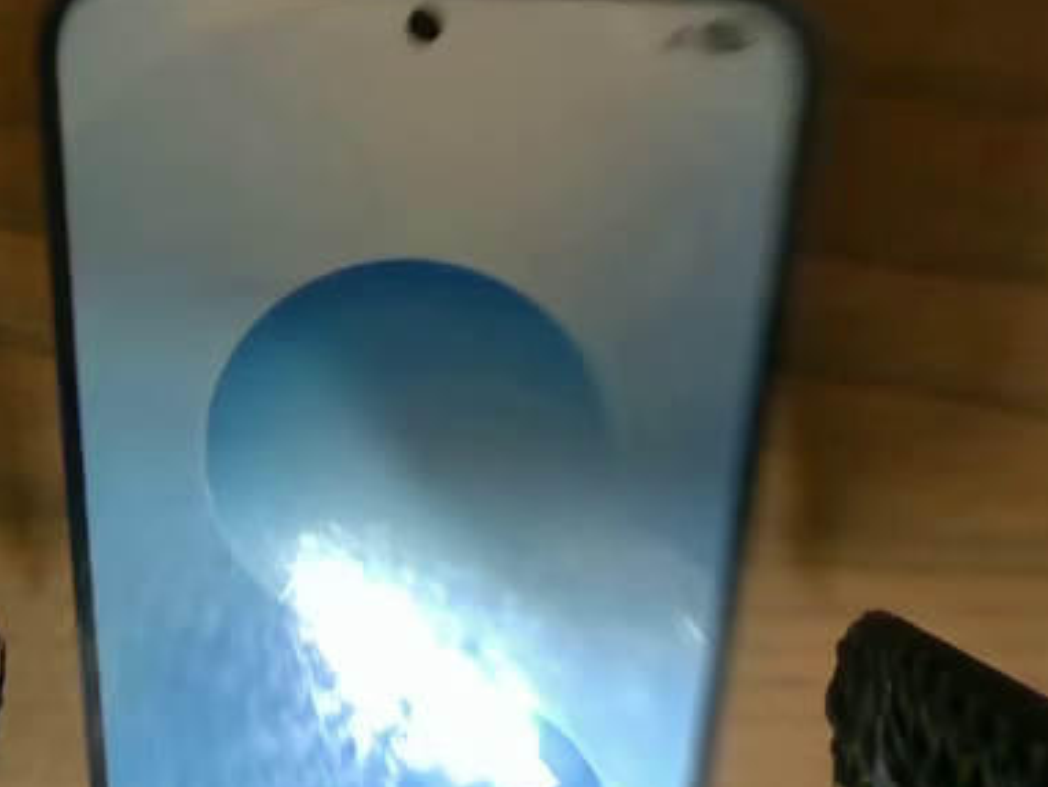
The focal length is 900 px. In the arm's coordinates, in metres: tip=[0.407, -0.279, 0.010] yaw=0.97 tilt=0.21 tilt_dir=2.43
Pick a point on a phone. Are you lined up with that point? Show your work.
Phone: pixel (419, 383)
Spot straight below the gripper: (403, 632)
Error right in the picture ≈ 0.001 m
Error up in the picture ≈ 0.029 m
Picture right, in the arm's axes = (cos(yaw), sin(yaw)) = (cos(0.97), sin(0.97)) = (0.565, 0.825)
Picture up, in the arm's axes = (-sin(yaw), cos(yaw)) = (-0.825, 0.565)
Move = error right · picture right + error up · picture up = 0.001 · (0.565, 0.825) + 0.029 · (-0.825, 0.565) = (-0.023, 0.017) m
New position = tip + move = (0.407, -0.279) + (-0.023, 0.017) = (0.384, -0.262) m
Length of the move = √((-0.023)² + 0.017²) = 0.029 m
Lined up (within 0.02 m)? 0.029 ≥ 0.02, so no
